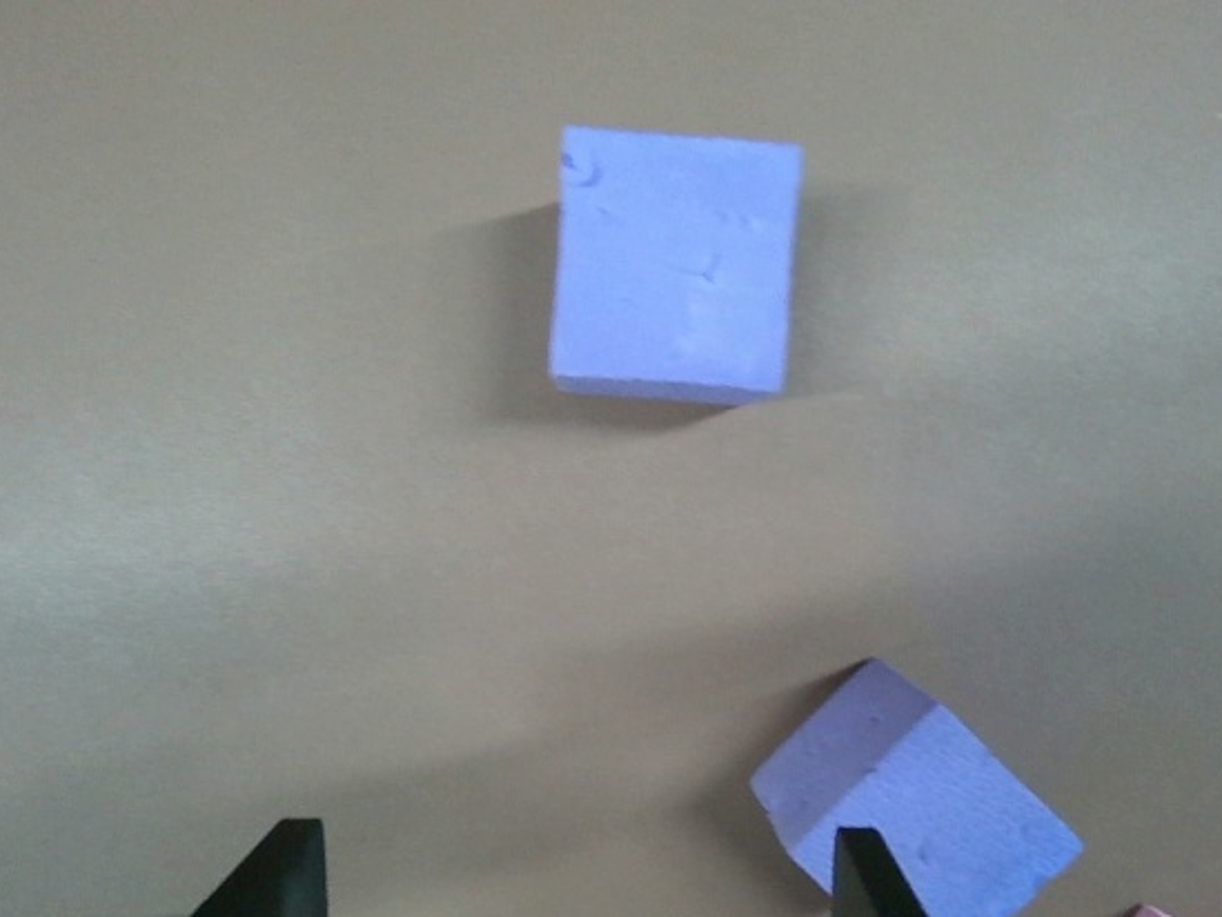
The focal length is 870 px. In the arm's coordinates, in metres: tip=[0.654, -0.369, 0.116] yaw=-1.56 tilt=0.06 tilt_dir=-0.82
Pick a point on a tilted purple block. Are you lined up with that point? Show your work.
Tilted purple block: at (918, 795)
Where the gripper would land: (588, 715)
Error right in the image ≈ 0.088 m
Error up in the image ≈ -0.010 m
Image right, in the arm's axes = (cos(yaw), sin(yaw)) = (cos(-1.56), sin(-1.56)) = (0.011, -1.000)
Image up, in the arm's axes = (-sin(yaw), cos(yaw)) = (1.000, 0.011)
Move = error right × image right + error up × image up = 0.088 × (0.011, -1.000) + (-0.010) × (1.000, 0.011) = (-0.009, -0.088) m
New position = tip + move = (0.654, -0.369) + (-0.009, -0.088) = (0.645, -0.457) m
Distance to move = √((-0.009)² + (-0.088)²) = 0.088 m
Lined up (within 0.02 m)? 0.088 ≥ 0.02, so no
